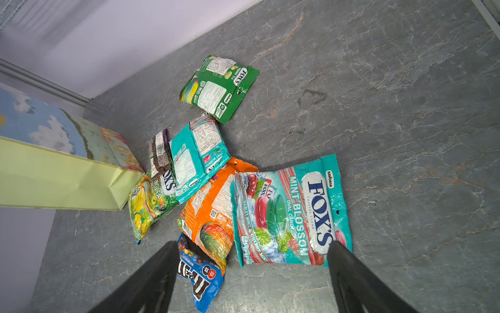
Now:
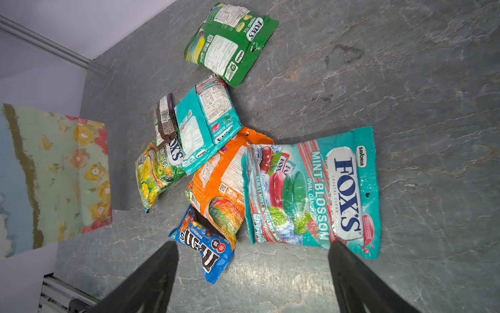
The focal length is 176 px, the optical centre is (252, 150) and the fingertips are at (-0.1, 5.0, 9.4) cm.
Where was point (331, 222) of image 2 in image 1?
[309, 238]
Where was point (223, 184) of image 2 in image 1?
[214, 210]
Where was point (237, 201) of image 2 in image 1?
[226, 225]
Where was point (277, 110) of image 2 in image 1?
[260, 142]
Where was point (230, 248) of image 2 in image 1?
[220, 273]
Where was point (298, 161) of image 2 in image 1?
[279, 185]
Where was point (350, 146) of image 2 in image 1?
[320, 171]
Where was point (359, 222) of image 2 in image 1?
[332, 237]
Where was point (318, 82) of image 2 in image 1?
[293, 119]
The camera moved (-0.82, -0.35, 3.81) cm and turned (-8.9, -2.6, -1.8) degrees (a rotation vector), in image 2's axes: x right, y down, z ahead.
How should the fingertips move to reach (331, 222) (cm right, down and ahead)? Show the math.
Match in image 1: (309, 238)
Lens distortion: small
Corrected for the turn = (309, 238) rotated by (8.9, 2.6, 1.8) degrees = (312, 209)
Parallax in x = 312 − 331 = -19 px
Pixels from centre = 312 − 252 = 60 px
Depth = (focal length × move right − pixels from centre × move ahead) ÷ parallax = (176 × (-0.82) − 60 × 3.81) ÷ (-19) = (-144.32 − 228.6) ÷ (-19) = -372.92 ÷ (-19) = 19.6 cm
Right of the camera ≈ 8.8 cm
Down from the camera ≈ 7.5 cm
From the fingertips = (right, down, depth) − fingertips = (8.8, 7.5, 19.6) − (-0.1, 5.0, 9.4) = (8.9, 2.5, 10.2) cm
Between the fingers? no
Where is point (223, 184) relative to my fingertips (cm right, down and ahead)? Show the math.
Match in image 1: (214, 210)
Lens distortion: small
Corrected for the turn = (214, 210) rotated by (8.9, 2.6, 1.8) degrees = (222, 179)
Parallax in y = 179 − 184 = -5 px, too small to triangulate
Estimated depth ≈ 26.8 cm
Right of the camera ≈ -4.4 cm
Down from the camera ≈ 4.8 cm
From the fingertips = (right, down, depth) − fingertips = (-4.4, 4.8, 26.8) − (-0.1, 5.0, 9.4) = (-4.3, -0.2, 17.4) cm
Between the fingers? no
